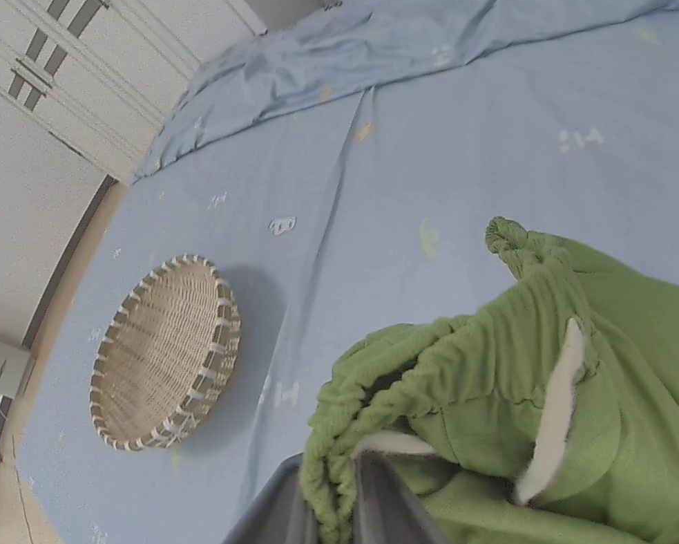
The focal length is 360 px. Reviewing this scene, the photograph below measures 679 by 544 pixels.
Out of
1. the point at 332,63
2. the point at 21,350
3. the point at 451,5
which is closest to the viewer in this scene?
the point at 451,5

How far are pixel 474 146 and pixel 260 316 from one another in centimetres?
33.9

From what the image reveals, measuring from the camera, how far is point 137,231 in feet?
2.758

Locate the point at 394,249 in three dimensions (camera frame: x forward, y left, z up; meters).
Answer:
(0.394, -0.061, 0.025)

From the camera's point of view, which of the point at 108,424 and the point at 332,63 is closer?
the point at 108,424

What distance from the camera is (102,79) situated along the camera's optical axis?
1.289m

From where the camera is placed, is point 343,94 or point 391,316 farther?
point 343,94

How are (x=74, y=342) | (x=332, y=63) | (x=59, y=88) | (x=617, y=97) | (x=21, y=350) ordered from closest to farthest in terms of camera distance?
(x=617, y=97) → (x=332, y=63) → (x=74, y=342) → (x=59, y=88) → (x=21, y=350)

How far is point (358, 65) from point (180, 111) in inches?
26.89

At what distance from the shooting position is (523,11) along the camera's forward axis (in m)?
0.427

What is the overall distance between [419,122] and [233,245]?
34.2cm

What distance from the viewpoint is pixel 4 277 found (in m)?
2.068

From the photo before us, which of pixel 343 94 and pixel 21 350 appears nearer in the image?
pixel 343 94

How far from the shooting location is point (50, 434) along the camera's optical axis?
62.3 centimetres

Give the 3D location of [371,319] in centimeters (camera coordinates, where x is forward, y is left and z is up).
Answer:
(36.7, -3.3, -4.8)

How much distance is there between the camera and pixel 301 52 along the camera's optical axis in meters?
0.666

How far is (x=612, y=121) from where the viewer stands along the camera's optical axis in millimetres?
320

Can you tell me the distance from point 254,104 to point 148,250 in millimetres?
403

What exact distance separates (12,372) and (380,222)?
3155 millimetres

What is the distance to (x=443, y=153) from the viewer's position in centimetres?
42.4

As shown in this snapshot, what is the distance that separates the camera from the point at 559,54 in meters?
0.402

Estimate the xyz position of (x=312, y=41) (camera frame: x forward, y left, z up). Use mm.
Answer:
(668, 53, 483)

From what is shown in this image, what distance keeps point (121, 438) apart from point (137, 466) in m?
0.087
